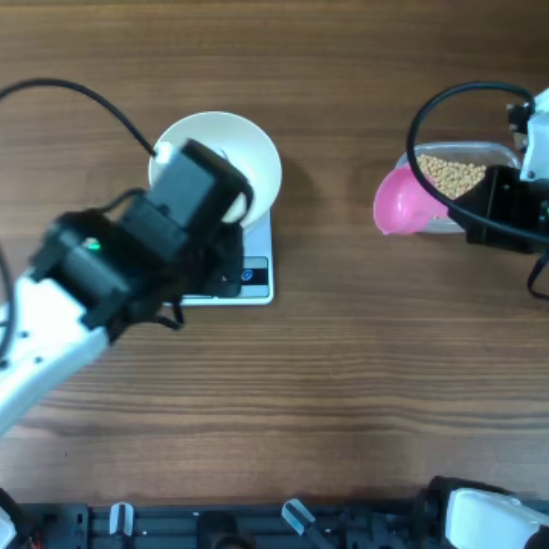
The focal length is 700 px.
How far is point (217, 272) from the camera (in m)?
0.611
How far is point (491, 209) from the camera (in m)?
0.577
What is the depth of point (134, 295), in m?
0.440
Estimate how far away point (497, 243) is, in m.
0.583
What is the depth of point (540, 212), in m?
0.552
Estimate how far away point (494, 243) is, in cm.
58.2
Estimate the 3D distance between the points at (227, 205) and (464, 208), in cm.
28.7
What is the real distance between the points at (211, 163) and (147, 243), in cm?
7.2
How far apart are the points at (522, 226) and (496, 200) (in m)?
0.029
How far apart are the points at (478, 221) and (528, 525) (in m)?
0.242
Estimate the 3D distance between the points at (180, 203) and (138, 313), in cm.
8.5
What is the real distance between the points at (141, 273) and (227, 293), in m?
0.176
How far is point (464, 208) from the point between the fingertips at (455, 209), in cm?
1.4
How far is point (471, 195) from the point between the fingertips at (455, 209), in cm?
3.5
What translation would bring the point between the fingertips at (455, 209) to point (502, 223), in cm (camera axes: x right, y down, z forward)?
0.0, 2.1, -10.2
